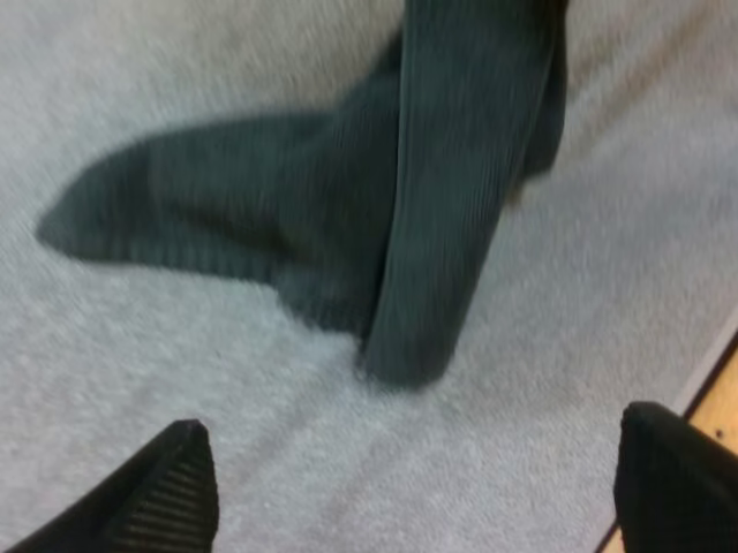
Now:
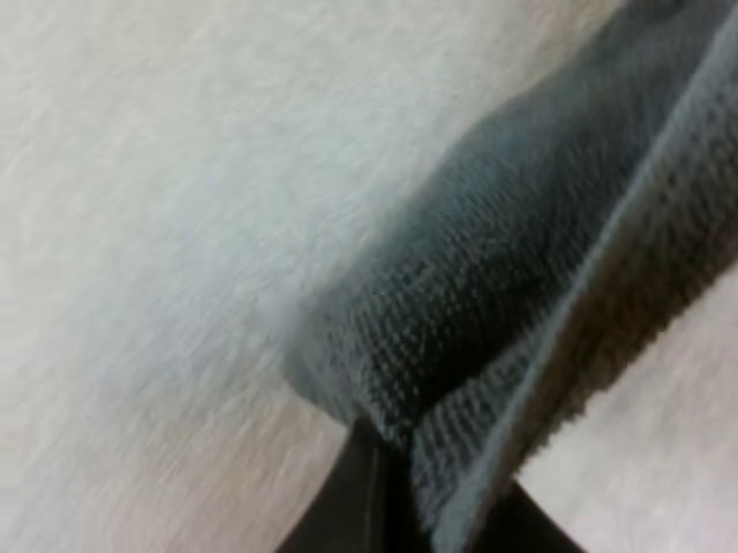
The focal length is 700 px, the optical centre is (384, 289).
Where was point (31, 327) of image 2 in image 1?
out of view
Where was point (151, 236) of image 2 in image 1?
out of view
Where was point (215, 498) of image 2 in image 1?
out of view
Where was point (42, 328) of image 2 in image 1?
out of view
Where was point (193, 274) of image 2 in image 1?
out of view
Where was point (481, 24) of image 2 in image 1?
[310, 76]
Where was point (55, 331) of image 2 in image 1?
out of view
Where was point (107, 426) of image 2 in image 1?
out of view
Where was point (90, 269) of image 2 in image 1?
out of view
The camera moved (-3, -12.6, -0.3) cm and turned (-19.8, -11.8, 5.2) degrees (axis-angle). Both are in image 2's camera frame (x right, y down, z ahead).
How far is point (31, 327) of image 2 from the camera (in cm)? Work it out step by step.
In image 1: out of view, so can't triangulate
Depth ≈ 38.2 cm
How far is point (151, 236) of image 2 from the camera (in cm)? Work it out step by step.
In image 1: out of view, so can't triangulate
Depth ≈ 37.5 cm
